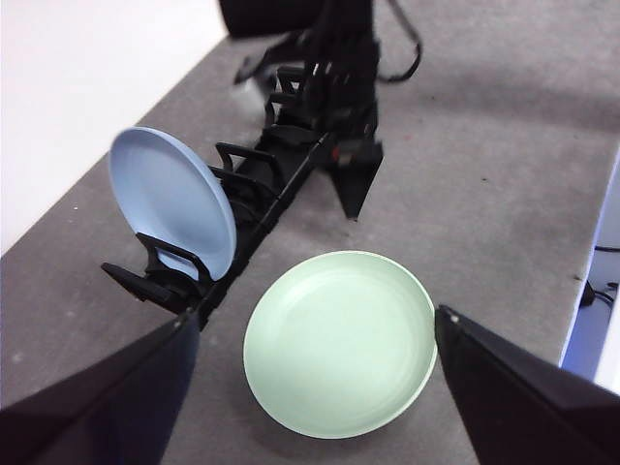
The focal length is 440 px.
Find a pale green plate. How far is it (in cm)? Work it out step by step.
Pixel: (339, 341)
Endpoints: (339, 251), (339, 438)
Size in pixels = 438 - 251 = 187 px
Physical size ≈ 19.8 cm
Depth = focal length * physical size / size in pixels = 440 * 19.8 / 187 = 46.6 cm
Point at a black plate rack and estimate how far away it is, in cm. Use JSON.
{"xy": [266, 207], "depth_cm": 58.4}
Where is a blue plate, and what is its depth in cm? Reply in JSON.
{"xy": [170, 199], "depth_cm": 53.6}
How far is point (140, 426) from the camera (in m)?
0.10
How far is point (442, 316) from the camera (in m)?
0.13
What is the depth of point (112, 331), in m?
0.56
